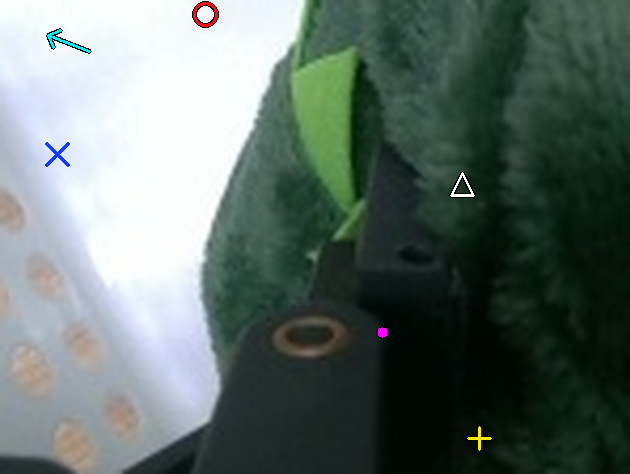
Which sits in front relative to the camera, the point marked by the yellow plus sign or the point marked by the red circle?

The point marked by the yellow plus sign

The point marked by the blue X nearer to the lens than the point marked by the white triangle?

No

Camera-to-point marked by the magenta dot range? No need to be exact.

74 millimeters

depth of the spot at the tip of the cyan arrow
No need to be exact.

183 millimeters

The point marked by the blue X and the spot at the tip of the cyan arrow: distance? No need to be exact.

23 millimeters

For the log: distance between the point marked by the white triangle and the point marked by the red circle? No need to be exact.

109 millimeters

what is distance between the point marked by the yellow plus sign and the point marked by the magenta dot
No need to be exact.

18 millimeters

